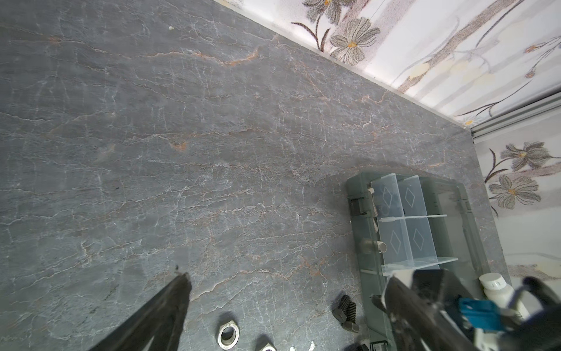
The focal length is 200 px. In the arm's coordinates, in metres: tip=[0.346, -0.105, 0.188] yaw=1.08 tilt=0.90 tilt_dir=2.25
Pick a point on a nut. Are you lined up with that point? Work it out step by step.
Nut: pixel (225, 339)
Going straight down, the gripper lands at: (223, 261)
Error right in the picture: about 0.010 m
Error up in the picture: about -0.076 m
Picture right, in the arm's axes = (cos(yaw), sin(yaw)) = (cos(1.08), sin(1.08)) = (0.471, 0.882)
Picture up, in the arm's axes = (-sin(yaw), cos(yaw)) = (-0.882, 0.471)
Move = error right * picture right + error up * picture up = 0.010 * (0.471, 0.882) + (-0.076) * (-0.882, 0.471) = (0.072, -0.027) m
New position = tip + move = (0.346, -0.105) + (0.072, -0.027) = (0.418, -0.132) m
Length of the move = sqrt(0.072^2 + (-0.027)^2) = 0.077 m
Lined up (within 0.02 m)? 0.077 >= 0.02, so no
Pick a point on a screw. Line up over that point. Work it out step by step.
Screw: pixel (337, 312)
Going straight down, the gripper lands at: (223, 261)
Error right in the picture: about 0.161 m
Error up in the picture: about -0.065 m
Picture right, in the arm's axes = (cos(yaw), sin(yaw)) = (cos(1.08), sin(1.08)) = (0.471, 0.882)
Picture up, in the arm's axes = (-sin(yaw), cos(yaw)) = (-0.882, 0.471)
Move = error right * picture right + error up * picture up = 0.161 * (0.471, 0.882) + (-0.065) * (-0.882, 0.471) = (0.133, 0.111) m
New position = tip + move = (0.346, -0.105) + (0.133, 0.111) = (0.479, 0.006) m
Length of the move = sqrt(0.133^2 + 0.111^2) = 0.173 m
Lined up before moving (within 0.02 m)? 0.173 >= 0.02, so no
